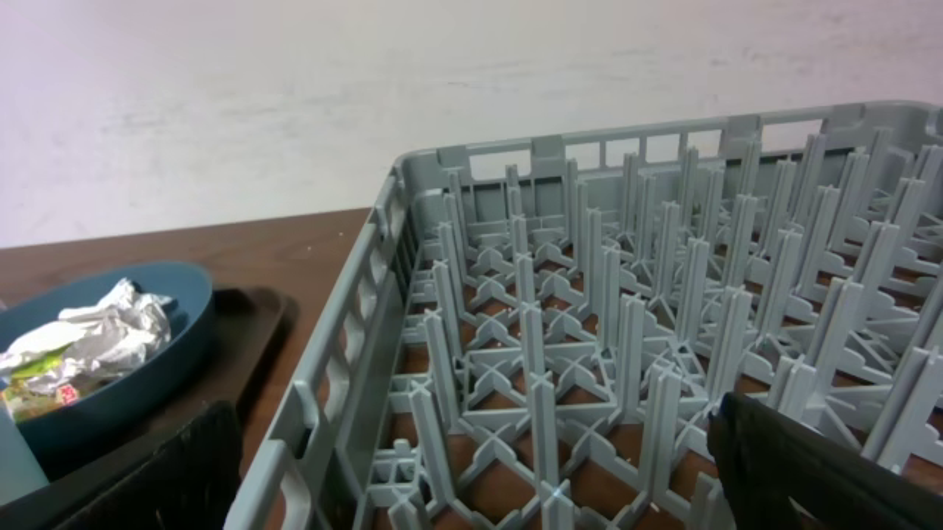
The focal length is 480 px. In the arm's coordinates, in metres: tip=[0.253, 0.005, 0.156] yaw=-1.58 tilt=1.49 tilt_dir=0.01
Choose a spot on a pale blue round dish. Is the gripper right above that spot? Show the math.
Pale blue round dish: at (77, 424)
Going straight down, the gripper lands: below the image
Offset right in the image ≈ -0.269 m
Offset up in the image ≈ 0.143 m
Image right, in the arm's axes = (cos(yaw), sin(yaw)) = (cos(-1.58), sin(-1.58)) = (-0.009, -1.000)
Image up, in the arm's axes = (-sin(yaw), cos(yaw)) = (1.000, -0.009)
Move = offset right × image right + offset up × image up = -0.269 × (-0.009, -1.000) + 0.143 × (1.000, -0.009) = (0.145, 0.268) m
Goal = tip + move = (0.253, 0.005) + (0.145, 0.268) = (0.398, 0.273) m
Distance to move = √(0.145² + 0.268²) = 0.305 m
Lined up (within 0.02 m)? 0.305 ≥ 0.02, so no
